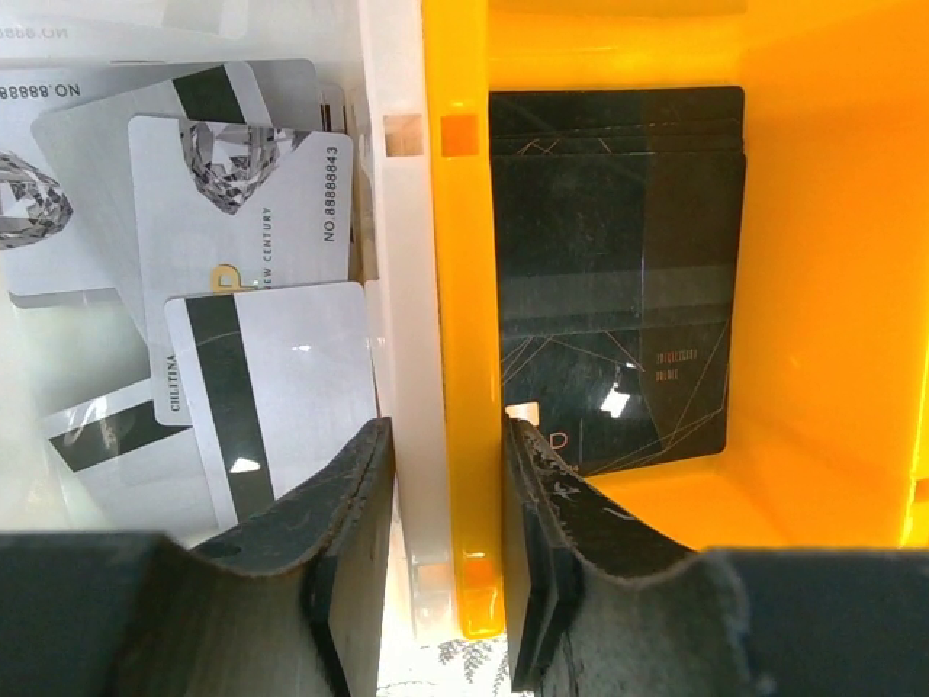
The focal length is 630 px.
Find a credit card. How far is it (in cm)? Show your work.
Pixel: (241, 188)
Edges: (141, 270), (347, 270)
Apparent size = 347 − 141 = 206 px
Real size ≈ 5.6 cm
Distance = focal length × real size / apparent size = 630 × 5.6 / 206 = 17.1 cm
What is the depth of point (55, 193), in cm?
16.6
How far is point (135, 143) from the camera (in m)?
0.163
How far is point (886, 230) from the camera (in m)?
0.150
